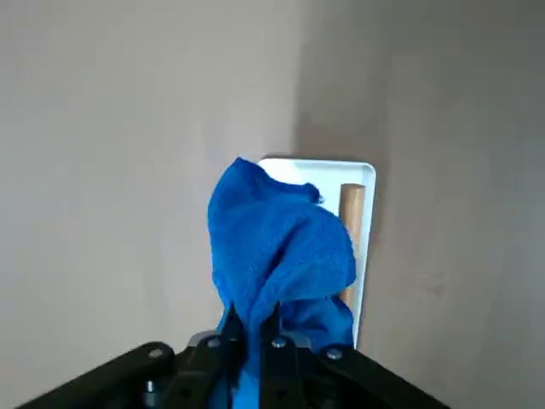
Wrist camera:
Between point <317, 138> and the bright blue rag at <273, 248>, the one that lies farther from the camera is point <317, 138>.
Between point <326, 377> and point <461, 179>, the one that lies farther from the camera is point <461, 179>.
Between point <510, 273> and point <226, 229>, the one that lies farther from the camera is point <510, 273>.
